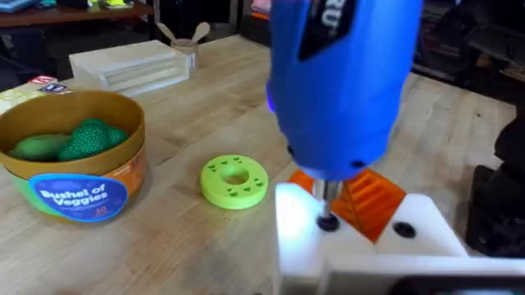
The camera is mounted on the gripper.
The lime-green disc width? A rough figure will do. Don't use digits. Eight centimetres
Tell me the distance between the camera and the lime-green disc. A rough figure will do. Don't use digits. Forty-one centimetres
